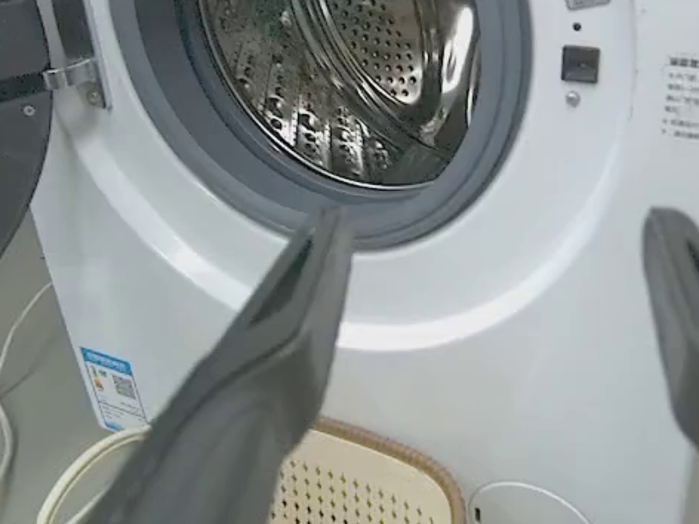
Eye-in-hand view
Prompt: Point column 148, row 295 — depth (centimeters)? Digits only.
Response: 70.6

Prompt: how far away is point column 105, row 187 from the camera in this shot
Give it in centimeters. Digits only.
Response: 66.8

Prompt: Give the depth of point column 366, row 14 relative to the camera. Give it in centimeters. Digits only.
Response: 82.7

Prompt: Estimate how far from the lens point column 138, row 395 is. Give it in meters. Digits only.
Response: 0.799

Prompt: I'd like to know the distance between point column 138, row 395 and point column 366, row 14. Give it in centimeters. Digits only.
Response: 47.8

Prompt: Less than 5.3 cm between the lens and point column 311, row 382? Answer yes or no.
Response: No.

